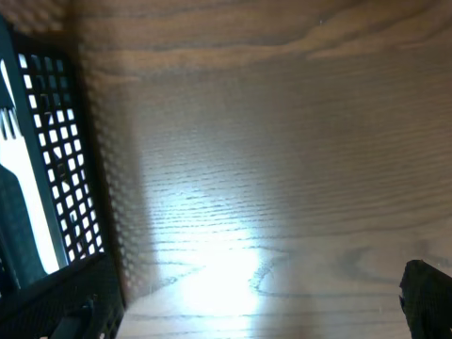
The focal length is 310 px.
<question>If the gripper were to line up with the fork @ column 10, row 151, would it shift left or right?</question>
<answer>left</answer>
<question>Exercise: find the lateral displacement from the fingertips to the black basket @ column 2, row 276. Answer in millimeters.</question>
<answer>left: 237 millimeters</answer>
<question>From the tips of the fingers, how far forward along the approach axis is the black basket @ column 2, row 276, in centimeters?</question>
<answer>roughly 14.1 centimeters</answer>
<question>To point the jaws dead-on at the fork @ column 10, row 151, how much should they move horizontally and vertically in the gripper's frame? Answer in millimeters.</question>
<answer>left: 208 millimeters, then down: 21 millimeters</answer>
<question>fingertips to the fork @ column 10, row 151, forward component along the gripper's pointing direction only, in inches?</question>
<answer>roughly 6.5 inches</answer>
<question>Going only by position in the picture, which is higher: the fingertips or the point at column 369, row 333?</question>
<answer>the fingertips</answer>
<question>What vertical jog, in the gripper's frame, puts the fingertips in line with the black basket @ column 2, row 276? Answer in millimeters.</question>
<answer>down: 137 millimeters</answer>
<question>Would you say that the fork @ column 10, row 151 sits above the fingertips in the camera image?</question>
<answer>yes</answer>
